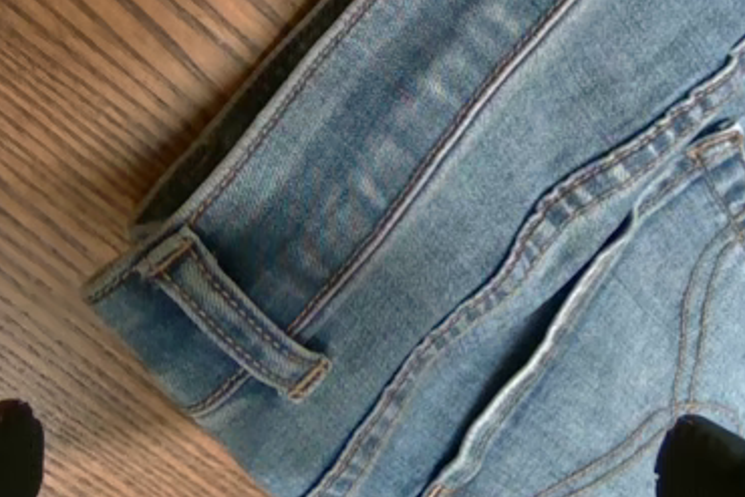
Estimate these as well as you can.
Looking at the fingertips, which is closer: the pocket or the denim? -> the denim
